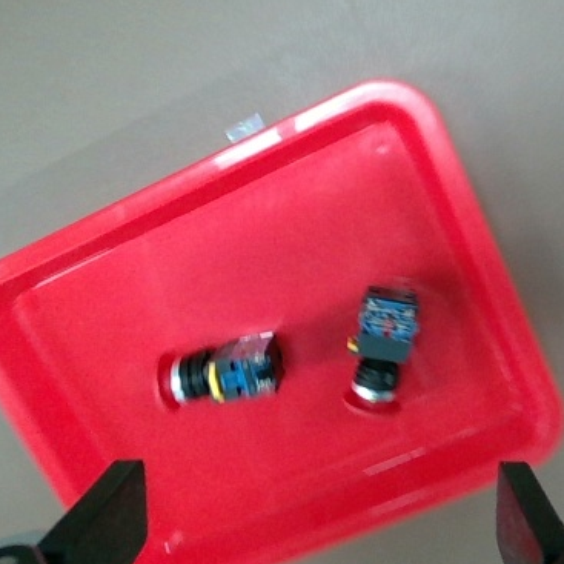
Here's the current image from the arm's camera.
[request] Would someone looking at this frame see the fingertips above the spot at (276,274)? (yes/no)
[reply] No.
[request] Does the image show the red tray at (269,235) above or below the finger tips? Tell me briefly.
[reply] In the image, the red tray at (269,235) is above the finger tips.
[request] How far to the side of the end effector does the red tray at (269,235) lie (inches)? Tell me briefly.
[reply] 2 in left, roughly.
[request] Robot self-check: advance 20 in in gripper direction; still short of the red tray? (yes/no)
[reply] no
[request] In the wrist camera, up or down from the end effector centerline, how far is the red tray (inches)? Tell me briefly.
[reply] Offset is 2 in up.
